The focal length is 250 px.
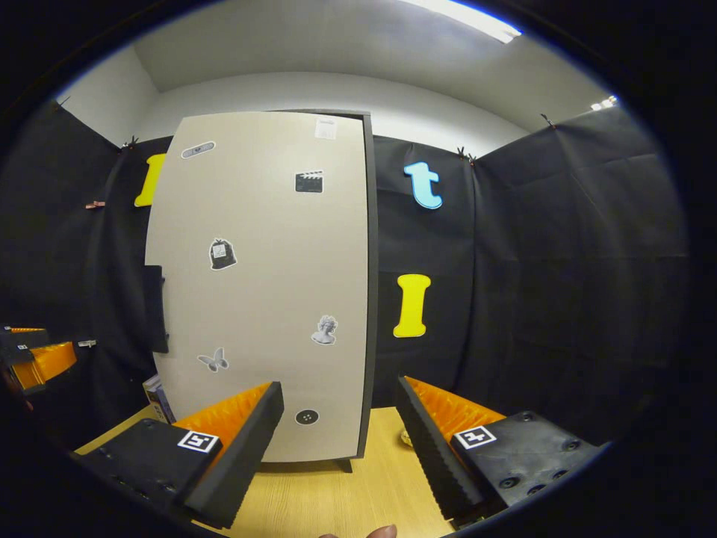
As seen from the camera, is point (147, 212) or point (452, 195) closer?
point (147, 212)

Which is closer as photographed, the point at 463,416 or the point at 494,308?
the point at 463,416

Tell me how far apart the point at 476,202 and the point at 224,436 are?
3.990ft

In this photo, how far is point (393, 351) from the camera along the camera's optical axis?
3.071 ft

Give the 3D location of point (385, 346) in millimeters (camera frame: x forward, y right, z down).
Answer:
(932, 117, 357)

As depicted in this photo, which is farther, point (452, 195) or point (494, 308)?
point (452, 195)

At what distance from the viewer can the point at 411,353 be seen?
94.7 centimetres

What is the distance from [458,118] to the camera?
121.4 centimetres

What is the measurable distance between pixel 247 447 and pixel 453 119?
1792mm

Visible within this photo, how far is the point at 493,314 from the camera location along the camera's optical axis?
0.852 m

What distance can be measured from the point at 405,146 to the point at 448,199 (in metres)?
0.354

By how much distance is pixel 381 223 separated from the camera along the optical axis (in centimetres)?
93.2

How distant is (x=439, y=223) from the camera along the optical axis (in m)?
0.988

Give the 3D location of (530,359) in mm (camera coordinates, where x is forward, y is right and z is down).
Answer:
(614, 605, 342)

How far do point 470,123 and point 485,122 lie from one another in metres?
0.196

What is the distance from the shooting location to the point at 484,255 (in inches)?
37.29

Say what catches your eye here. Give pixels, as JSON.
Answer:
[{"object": "door", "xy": [272, 284]}]

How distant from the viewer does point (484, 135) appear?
123.5 cm
